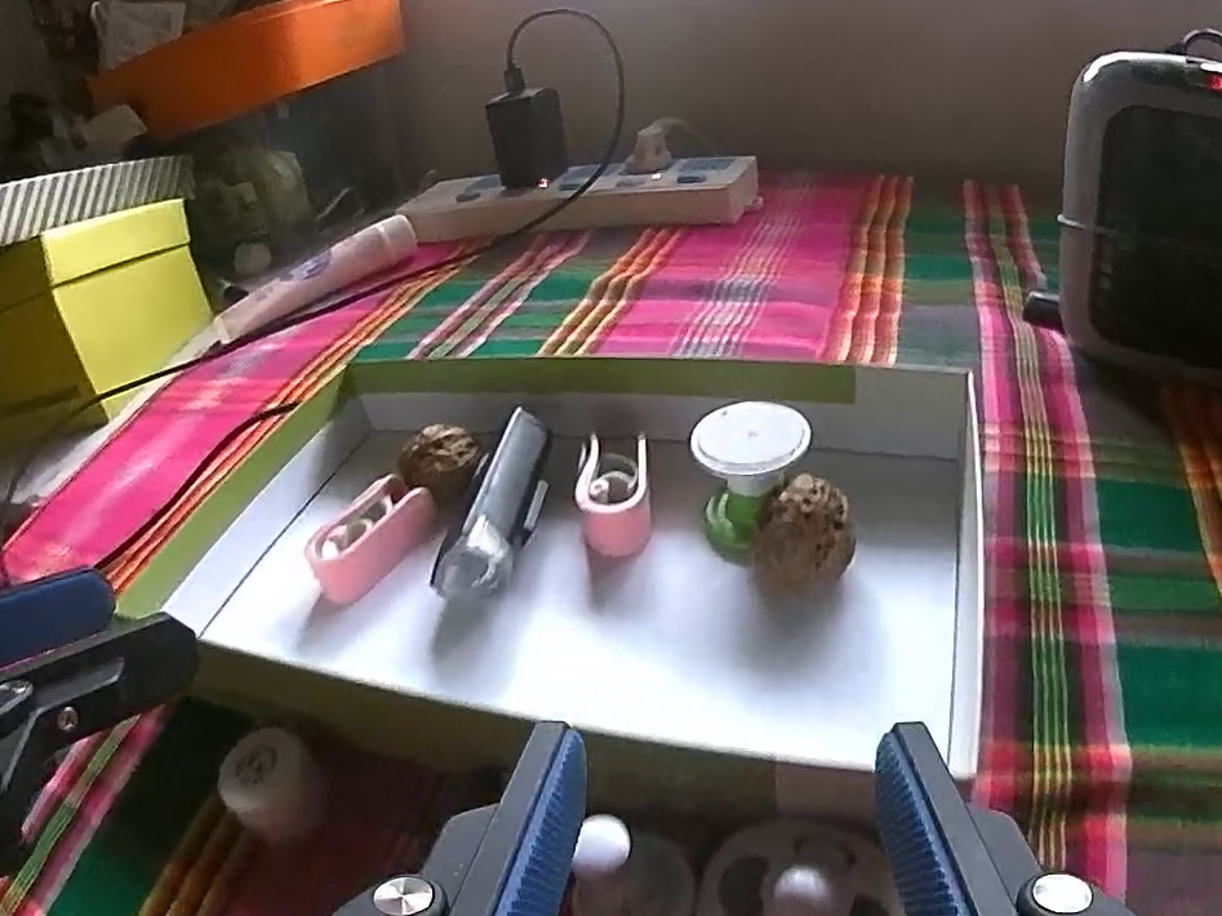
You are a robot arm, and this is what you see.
<question>How wide do my fingers need to spread to hold the brown wrinkled walnut at <803, 532>?</question>
<answer>Approx. 2.6 cm.</answer>
<question>Depth to the small heater at <1204, 176>, please.</question>
<answer>Approx. 22.9 cm.</answer>
